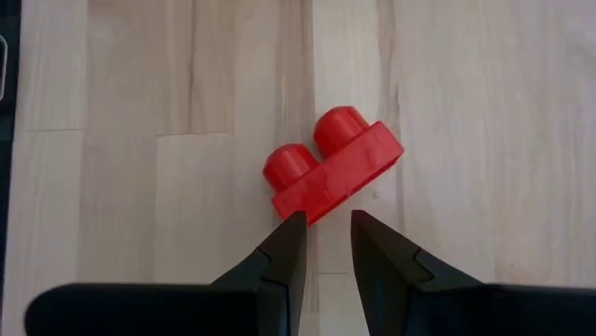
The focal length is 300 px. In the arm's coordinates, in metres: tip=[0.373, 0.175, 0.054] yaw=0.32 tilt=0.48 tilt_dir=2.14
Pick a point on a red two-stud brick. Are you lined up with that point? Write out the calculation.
Red two-stud brick: at (333, 161)
Going straight down, the gripper lands at: (332, 216)
Error right in the image ≈ 0.002 m
Error up in the image ≈ 0.025 m
Image right, in the arm's axes = (cos(yaw), sin(yaw)) = (cos(0.32), sin(0.32)) = (0.949, 0.315)
Image up, in the arm's axes = (-sin(yaw), cos(yaw)) = (-0.315, 0.949)
Move = error right * image right + error up * image up = 0.002 * (0.949, 0.315) + 0.025 * (-0.315, 0.949) = (-0.006, 0.024) m
New position = tip + move = (0.373, 0.175) + (-0.006, 0.024) = (0.367, 0.199) m
Length of the move = sqrt((-0.006)^2 + 0.024^2) = 0.025 m
Lined up (within 0.02 m)? 0.025 >= 0.02, so no
